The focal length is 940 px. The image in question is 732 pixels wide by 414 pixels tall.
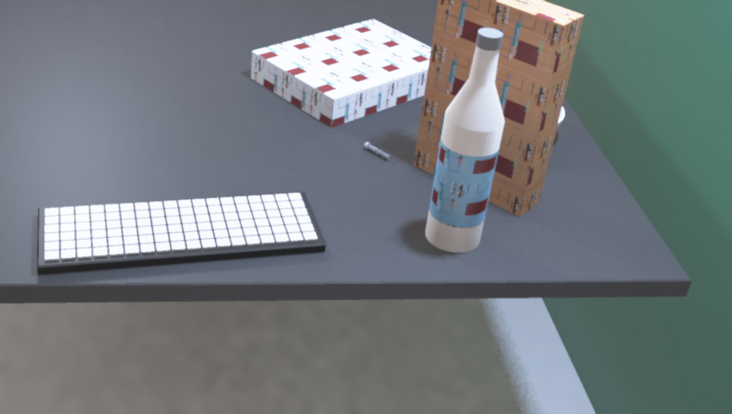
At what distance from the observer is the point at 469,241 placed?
4.131 ft

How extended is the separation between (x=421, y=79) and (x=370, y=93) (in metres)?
0.124

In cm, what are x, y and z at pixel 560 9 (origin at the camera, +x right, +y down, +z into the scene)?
(25.8, -26.2, 124.0)

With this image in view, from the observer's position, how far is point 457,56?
1316 millimetres

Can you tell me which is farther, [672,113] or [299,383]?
[299,383]

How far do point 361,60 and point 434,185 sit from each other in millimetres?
456

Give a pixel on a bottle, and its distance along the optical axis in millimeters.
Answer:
[468,153], 1181 millimeters

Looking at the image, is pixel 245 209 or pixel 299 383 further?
pixel 299 383

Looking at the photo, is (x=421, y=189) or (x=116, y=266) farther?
(x=421, y=189)

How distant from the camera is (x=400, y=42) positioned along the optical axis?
1710 millimetres

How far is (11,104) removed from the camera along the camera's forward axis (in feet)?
4.848

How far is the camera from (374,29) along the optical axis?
1.749 meters

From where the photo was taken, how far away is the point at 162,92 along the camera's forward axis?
5.132 feet

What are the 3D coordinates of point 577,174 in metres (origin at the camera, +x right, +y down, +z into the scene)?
(0.332, -0.051, 1.475)

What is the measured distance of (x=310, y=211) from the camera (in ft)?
4.215

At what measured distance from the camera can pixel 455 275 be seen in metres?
1.220

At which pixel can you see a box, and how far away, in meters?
(517, 82), 1.270 meters

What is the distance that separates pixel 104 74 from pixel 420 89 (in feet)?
1.782

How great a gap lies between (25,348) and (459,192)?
1.420m

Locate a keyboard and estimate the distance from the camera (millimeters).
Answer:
[174,232], 1209 millimeters
